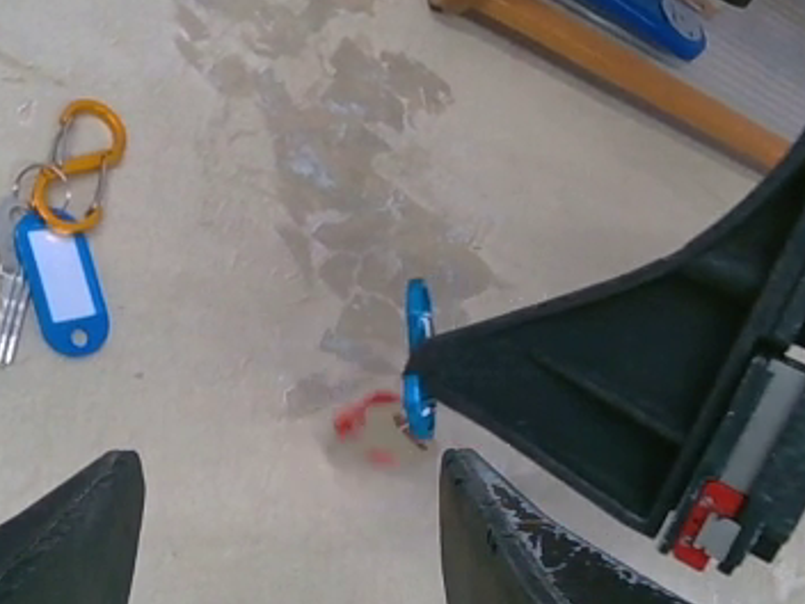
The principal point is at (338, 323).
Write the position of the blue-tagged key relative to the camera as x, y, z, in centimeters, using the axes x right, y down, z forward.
(-8.7, -1.6, 27.7)
